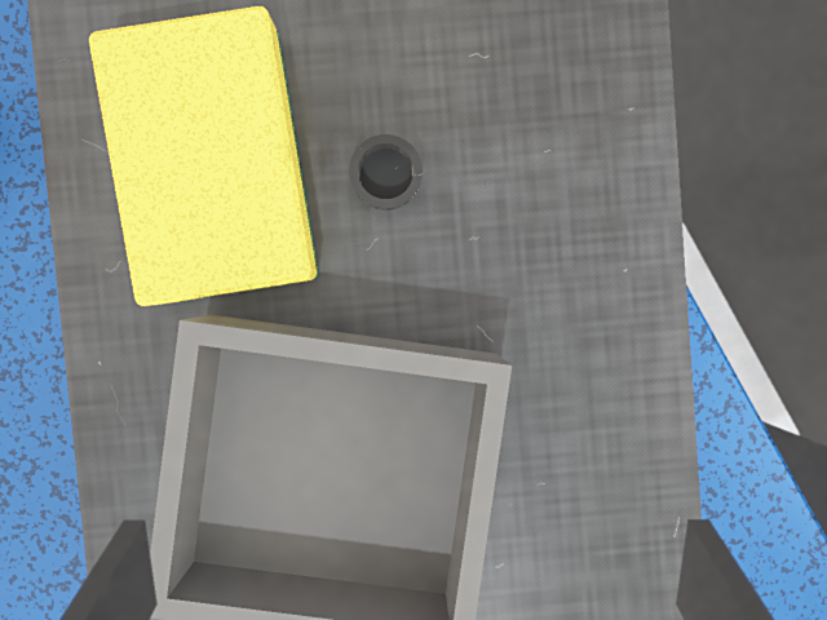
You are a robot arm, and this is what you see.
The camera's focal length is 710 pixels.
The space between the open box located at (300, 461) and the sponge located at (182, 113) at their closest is 0.8 centimeters.
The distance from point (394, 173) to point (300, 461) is 13.3 centimeters.
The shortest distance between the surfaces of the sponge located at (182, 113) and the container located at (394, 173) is 2.1 centimeters.
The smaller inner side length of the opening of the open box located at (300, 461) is 10.0 centimeters.
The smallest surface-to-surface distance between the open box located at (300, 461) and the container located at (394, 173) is 5.6 centimeters.
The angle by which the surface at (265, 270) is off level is 0°.
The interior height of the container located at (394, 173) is 1.2 centimeters.
